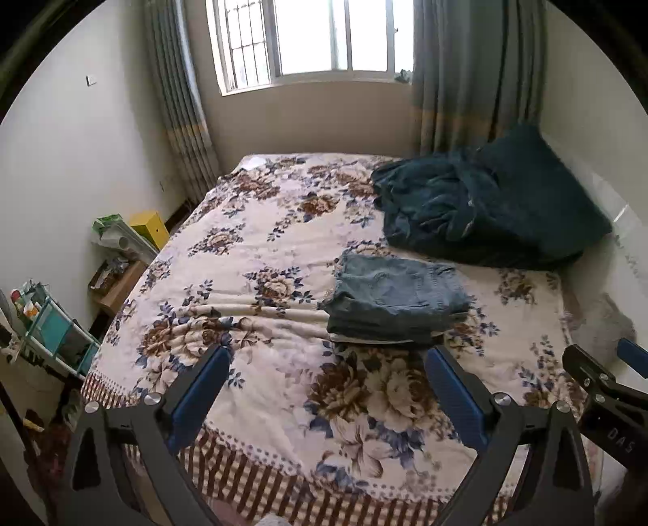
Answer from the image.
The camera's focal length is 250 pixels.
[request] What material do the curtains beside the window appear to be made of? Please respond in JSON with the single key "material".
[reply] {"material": "fabric"}
[request] nearer the camera? the surface at column 316, row 293 or the surface at column 332, row 252
[reply] the surface at column 316, row 293
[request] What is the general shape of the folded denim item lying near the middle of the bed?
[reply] The folded denim item is roughly rectangular.
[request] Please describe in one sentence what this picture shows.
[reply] The picture shows a bedroom viewed from above a pair of gripper arms, with folded dark blue and denim items lying on a floral-covered bed near a curtained window.
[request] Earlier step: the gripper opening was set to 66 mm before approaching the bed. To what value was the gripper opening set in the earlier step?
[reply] The gripper opening was set to 66 mm.
[request] how far away is the surface at column 221, row 292 from the camera in this shot
[reply] 30.7 in
